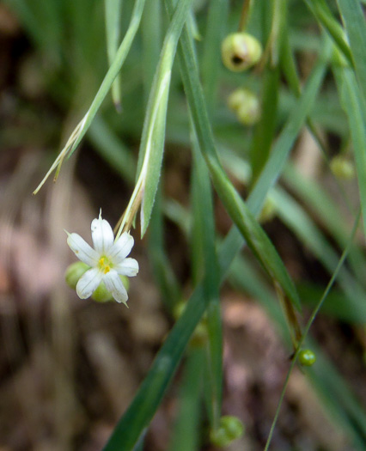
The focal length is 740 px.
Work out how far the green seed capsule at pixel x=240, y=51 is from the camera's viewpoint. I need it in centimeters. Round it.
Approx. 10 cm.
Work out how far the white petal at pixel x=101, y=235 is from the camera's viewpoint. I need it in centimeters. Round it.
Approx. 8 cm.
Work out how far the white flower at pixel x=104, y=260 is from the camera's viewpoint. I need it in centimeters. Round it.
Approx. 8 cm.
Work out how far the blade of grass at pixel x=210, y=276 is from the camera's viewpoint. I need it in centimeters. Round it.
Approx. 10 cm.
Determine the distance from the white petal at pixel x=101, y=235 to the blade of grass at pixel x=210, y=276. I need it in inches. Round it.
Approx. 1 in.
